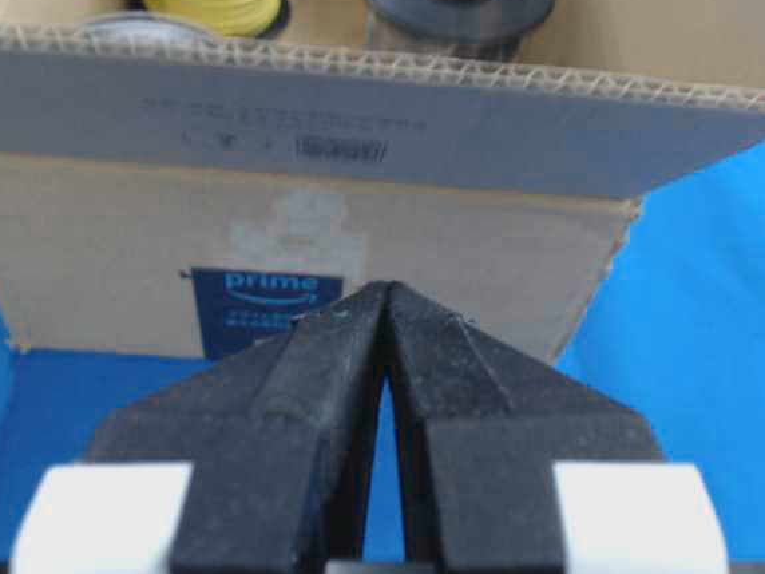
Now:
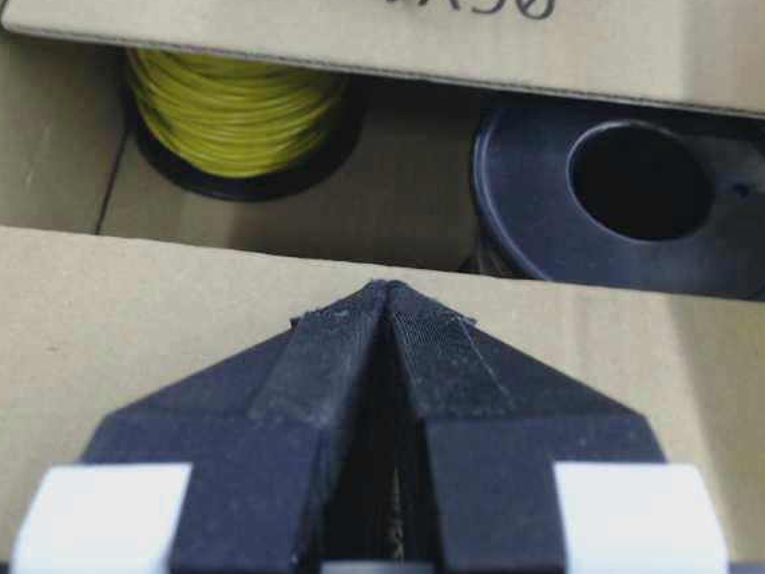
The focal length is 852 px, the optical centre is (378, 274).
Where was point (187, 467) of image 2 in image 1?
on the gripper
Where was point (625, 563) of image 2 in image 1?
on the gripper
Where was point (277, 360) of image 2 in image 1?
on the gripper
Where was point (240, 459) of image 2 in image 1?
on the gripper
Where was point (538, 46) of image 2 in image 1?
out of view
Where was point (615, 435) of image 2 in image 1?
on the gripper
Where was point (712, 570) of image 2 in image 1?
on the gripper
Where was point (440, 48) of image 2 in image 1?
out of view
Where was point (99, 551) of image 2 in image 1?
on the gripper
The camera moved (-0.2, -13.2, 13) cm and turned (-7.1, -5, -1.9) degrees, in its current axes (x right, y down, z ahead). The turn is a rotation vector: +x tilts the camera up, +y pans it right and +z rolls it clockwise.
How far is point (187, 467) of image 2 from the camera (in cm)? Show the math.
Match in image 1: it moves with the camera, so can't triangulate
Depth by eye ≈ 7.0 cm
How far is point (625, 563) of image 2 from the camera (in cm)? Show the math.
Match in image 1: it moves with the camera, so can't triangulate
Depth by eye ≈ 6.2 cm
